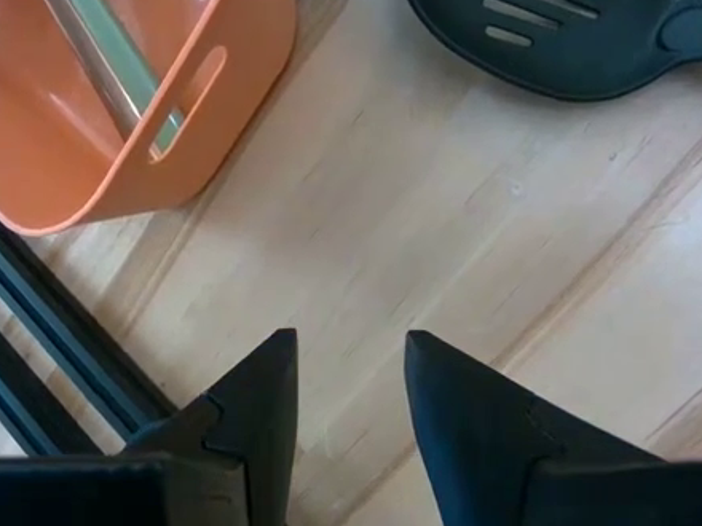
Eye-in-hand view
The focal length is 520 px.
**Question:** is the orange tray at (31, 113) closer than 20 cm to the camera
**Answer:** Nope

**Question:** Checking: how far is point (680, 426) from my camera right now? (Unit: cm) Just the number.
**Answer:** 19.3

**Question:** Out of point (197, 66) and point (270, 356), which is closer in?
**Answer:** point (270, 356)

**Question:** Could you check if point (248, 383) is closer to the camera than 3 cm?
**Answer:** Nope

